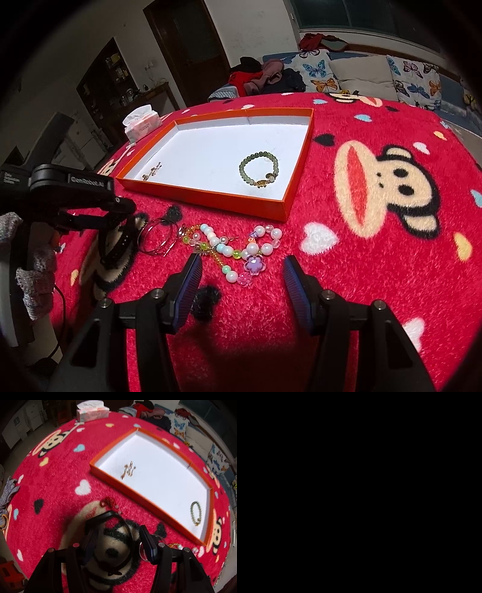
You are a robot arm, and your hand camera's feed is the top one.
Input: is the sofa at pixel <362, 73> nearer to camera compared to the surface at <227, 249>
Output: No.
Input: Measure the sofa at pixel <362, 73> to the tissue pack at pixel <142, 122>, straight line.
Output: 1663mm.
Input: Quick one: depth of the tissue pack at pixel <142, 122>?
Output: 464mm.
